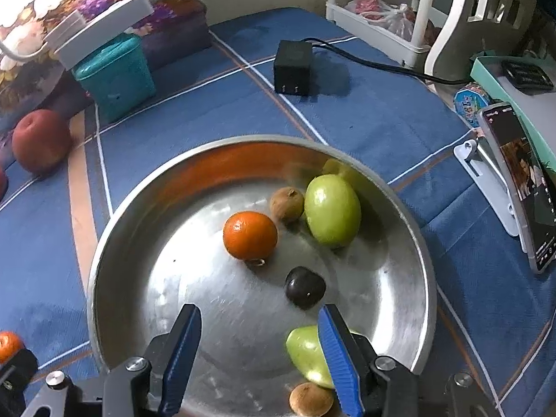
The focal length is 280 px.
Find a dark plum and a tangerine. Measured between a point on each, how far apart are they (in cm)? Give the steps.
Dark plum: pixel (305, 287), depth ≈ 17.5 cm
Tangerine: pixel (250, 235), depth ≈ 17.7 cm
Gap across the image ≈ 4.9 cm
Depth gap = 17.7 - 17.5 = 0.2 cm
Total distance = sqrt(gap across the image^2 + depth gap^2) = sqrt(4.9^2 + 0.2^2) = 4.9 cm
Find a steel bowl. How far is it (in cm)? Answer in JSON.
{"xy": [109, 245], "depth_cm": 18.5}
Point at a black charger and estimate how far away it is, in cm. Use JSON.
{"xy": [294, 66], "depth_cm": 23.8}
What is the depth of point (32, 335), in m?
0.191
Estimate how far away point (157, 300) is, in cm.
19.9
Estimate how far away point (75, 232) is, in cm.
22.7
